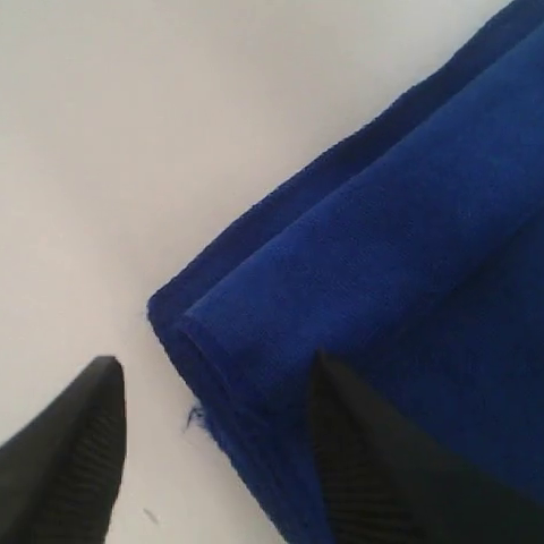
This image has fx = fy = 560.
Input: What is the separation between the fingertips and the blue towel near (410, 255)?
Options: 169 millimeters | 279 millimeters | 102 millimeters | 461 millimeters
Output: 102 millimeters
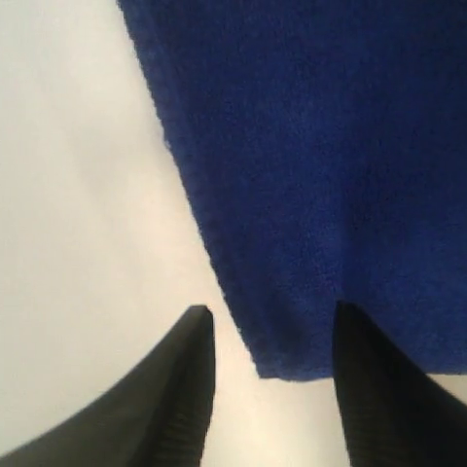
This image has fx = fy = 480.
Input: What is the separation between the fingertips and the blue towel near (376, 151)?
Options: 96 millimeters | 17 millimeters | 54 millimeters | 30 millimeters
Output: 54 millimeters
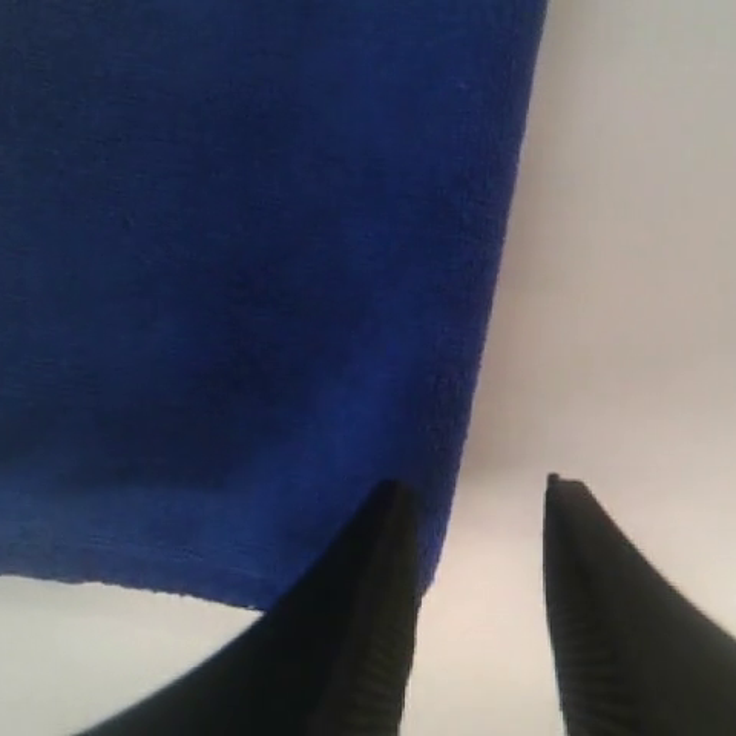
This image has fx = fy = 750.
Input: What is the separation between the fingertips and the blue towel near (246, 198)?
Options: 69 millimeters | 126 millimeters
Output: 69 millimeters
